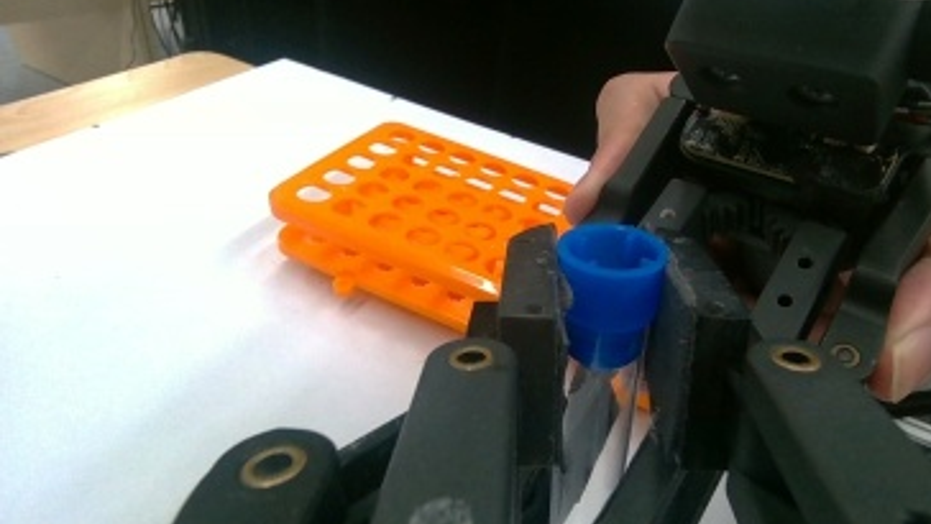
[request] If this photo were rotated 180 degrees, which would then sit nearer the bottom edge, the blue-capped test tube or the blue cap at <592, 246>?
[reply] the blue cap
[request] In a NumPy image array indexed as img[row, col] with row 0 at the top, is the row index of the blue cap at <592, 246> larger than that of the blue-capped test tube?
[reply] no
